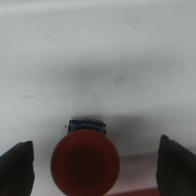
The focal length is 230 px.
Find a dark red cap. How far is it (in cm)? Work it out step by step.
Location: (84, 165)
Endpoints: (51, 164), (119, 164)
Apparent span = 119 − 51 = 68 px
Actual span ≈ 3.9 cm
Distance = focal length × actual span ÷ apparent span = 230 × 3.9 ÷ 68 = 13.2 cm
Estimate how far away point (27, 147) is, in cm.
10.7
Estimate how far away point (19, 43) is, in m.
0.199
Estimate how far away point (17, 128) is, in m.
0.198
